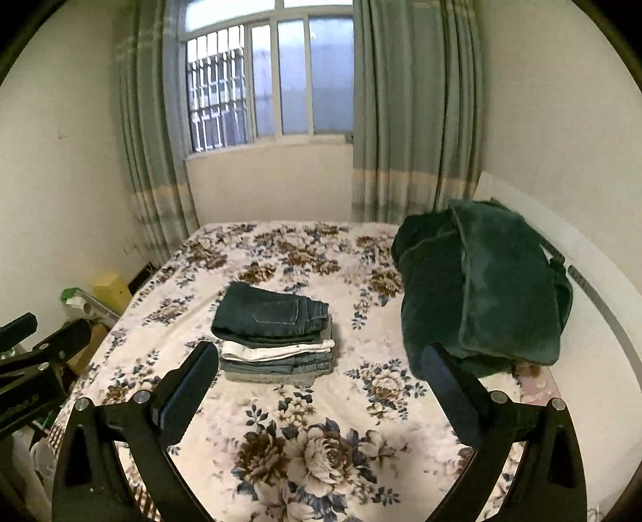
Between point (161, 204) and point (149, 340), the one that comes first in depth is point (149, 340).
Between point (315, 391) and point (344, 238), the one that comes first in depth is point (315, 391).
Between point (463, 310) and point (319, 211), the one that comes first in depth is point (463, 310).
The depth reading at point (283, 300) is 67cm.
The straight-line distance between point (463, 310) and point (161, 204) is 205cm.
